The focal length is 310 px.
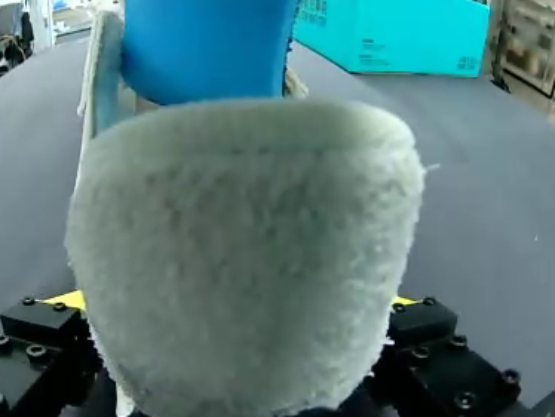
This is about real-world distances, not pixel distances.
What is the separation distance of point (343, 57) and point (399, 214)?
1.347 feet

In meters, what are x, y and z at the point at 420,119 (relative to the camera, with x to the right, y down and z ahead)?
(0.154, -0.088, 0.295)

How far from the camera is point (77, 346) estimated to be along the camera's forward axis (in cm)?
6.7

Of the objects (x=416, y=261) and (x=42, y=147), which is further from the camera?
(x=42, y=147)

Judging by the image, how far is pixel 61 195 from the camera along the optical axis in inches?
7.08

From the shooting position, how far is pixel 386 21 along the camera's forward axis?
13.86 inches

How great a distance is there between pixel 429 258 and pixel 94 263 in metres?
0.164

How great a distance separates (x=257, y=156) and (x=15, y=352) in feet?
0.241

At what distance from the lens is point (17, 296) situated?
11.8cm

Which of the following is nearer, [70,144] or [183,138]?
[183,138]

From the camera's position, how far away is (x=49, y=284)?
0.128 m

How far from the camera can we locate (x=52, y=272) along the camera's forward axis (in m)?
0.134

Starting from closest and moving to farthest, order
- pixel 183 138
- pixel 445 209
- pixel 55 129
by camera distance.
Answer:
pixel 183 138, pixel 445 209, pixel 55 129

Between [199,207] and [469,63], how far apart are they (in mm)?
588

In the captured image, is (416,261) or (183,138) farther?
(416,261)

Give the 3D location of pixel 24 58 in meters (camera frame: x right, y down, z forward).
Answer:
(-1.788, -1.041, 1.486)

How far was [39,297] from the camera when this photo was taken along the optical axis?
0.397 feet

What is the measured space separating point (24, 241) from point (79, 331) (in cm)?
12.7

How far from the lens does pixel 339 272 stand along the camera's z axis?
53 millimetres

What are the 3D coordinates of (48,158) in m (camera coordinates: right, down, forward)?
(-0.196, -0.039, 0.213)

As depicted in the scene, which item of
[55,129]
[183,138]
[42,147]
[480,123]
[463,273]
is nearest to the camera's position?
[183,138]

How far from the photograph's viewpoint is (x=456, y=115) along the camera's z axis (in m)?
0.316

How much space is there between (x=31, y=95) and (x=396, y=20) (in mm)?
545
